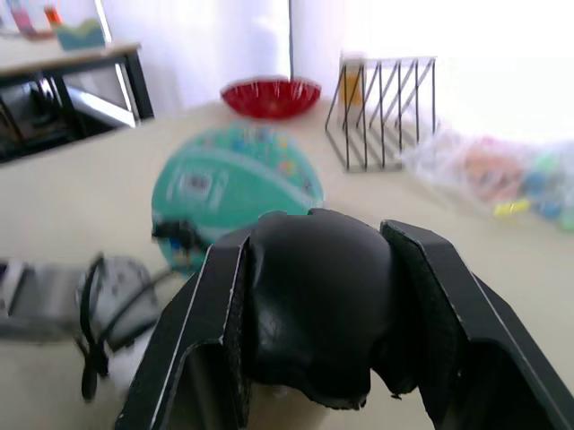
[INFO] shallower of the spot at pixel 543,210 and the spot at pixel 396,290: The spot at pixel 396,290
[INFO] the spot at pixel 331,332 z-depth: 6 cm
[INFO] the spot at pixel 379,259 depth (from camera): 7 cm
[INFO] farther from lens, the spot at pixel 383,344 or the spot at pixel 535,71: The spot at pixel 535,71
